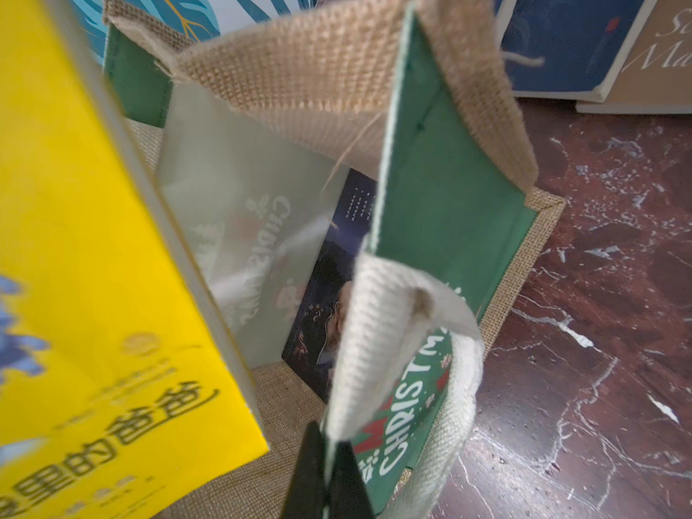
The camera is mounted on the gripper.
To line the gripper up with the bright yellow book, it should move six centimetres to the left and three centimetres up.
